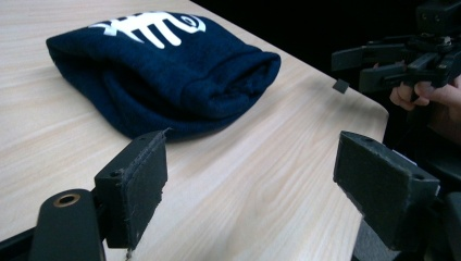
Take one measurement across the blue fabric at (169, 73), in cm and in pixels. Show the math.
Actual size ≈ 19.8 cm
Edge pixels: (83, 93), (268, 52)
Size in pixels = sqrt((268 - 83)^2 + (93 - 52)^2) = 189 px
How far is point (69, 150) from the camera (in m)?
0.170
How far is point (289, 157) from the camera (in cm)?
22.9
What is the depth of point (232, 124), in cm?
24.1
